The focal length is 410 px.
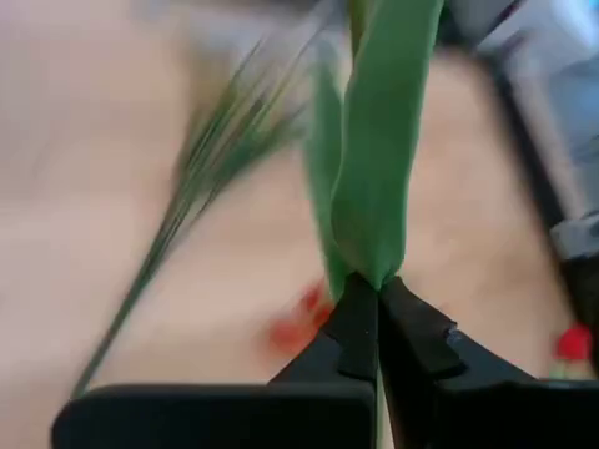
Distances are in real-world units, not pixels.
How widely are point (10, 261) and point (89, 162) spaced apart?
7.9 cm

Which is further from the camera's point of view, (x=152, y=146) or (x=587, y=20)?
(x=587, y=20)

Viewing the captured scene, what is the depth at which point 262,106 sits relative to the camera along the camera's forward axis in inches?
14.71

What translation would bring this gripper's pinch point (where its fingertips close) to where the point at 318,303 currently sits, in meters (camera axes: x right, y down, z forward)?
(-0.002, 0.046, 0.229)

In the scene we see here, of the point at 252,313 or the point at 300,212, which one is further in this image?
the point at 300,212

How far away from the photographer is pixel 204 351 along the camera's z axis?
282 millimetres

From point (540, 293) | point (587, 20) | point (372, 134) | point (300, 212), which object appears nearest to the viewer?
point (372, 134)

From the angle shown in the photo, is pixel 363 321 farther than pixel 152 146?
No

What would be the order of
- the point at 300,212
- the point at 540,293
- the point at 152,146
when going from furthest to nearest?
the point at 540,293 → the point at 300,212 → the point at 152,146

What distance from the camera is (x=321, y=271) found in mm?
349

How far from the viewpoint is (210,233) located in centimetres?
31.2

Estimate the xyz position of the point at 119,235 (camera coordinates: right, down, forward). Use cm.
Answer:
(-12.0, 0.7, 28.1)

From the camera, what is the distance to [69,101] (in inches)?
11.56

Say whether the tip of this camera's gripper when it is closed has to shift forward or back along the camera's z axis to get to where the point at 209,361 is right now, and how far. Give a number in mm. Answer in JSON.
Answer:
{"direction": "forward", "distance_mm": 173}

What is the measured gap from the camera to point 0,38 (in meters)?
0.286

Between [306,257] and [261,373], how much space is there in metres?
0.101

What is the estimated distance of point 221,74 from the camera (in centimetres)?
36.6

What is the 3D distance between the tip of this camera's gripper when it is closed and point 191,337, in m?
0.204

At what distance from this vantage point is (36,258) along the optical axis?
0.254 metres

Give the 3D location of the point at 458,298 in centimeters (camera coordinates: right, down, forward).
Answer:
(17.3, 8.0, 42.4)

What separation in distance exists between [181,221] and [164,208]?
1.5 cm

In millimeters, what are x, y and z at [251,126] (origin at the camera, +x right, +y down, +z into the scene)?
(-41, -86, 359)

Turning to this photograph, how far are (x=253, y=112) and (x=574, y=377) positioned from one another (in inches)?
19.87

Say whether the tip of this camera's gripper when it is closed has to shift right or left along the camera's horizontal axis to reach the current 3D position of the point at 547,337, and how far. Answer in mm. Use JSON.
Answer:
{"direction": "right", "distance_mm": 293}

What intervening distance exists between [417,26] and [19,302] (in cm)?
25.5

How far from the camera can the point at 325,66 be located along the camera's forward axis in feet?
1.437

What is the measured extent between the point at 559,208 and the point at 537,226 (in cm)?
6.1
